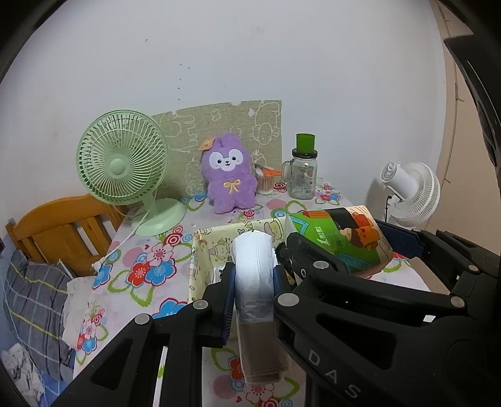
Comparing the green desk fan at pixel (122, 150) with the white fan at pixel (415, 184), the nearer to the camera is the green desk fan.
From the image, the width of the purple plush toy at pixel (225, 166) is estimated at 12.2 cm.
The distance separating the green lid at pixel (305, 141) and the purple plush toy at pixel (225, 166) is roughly 22.2 cm.
